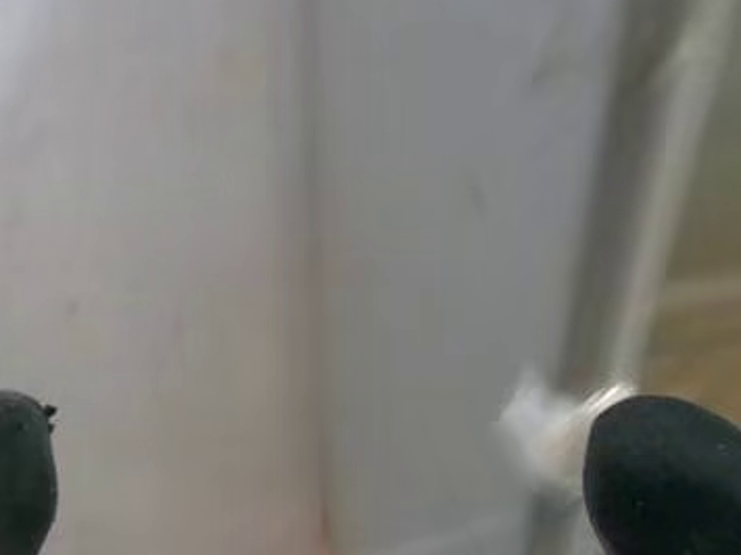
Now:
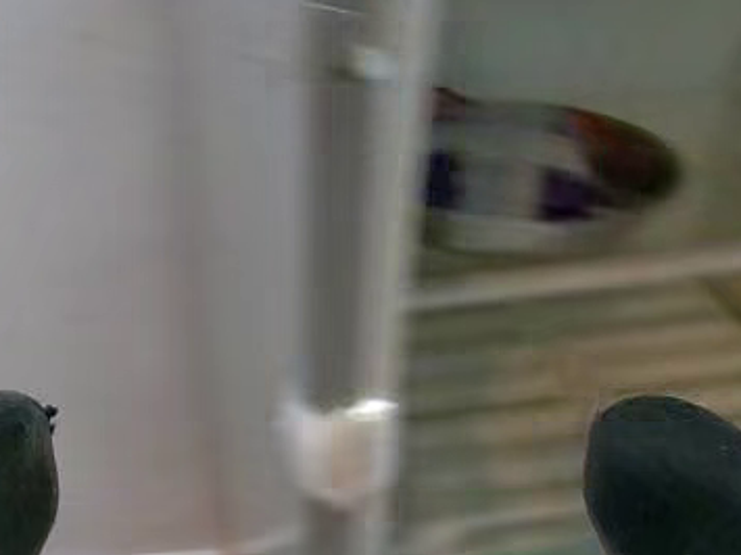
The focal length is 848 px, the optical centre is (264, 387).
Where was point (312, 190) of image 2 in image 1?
[585, 189]
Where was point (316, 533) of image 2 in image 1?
[533, 528]
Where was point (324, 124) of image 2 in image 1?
[613, 124]
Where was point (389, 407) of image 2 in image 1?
hidden
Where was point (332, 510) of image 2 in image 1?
[557, 506]
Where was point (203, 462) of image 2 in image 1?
[306, 481]
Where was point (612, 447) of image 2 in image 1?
on the gripper
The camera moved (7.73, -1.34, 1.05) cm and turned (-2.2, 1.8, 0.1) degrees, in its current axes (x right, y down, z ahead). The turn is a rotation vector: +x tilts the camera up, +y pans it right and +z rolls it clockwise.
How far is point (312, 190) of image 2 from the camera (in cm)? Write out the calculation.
Same point in image 1: (585, 189)
Lens distortion: small
Without the rotation = (585, 189) rotated by (2.2, -1.8, -0.1) degrees = (557, 156)
Parallax in x = 557 - 312 = 245 px
Pixels from centre = 557 - 264 = 293 px
Depth = (focal length * move right - pixels from centre * move ahead) / parallax = (848 * 7.73 - 293 * 1.05) / 245 = (6555.04 - 307.65) / 245 = 6247.39 / 245 = 25.5 cm
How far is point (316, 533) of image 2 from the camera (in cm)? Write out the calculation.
Same point in image 1: (533, 528)
Lens distortion: small
Without the rotation = (533, 528) rotated by (2.2, -1.8, -0.1) degrees = (503, 493)
Parallax in x = 503 - 316 = 187 px
Pixels from centre = 503 - 264 = 239 px
Depth = (focal length * move right - pixels from centre * move ahead) / parallax = (848 * 7.73 - 239 * 1.05) / 187 = (6555.04 - 250.95) / 187 = 6304.09 / 187 = 33.7 cm
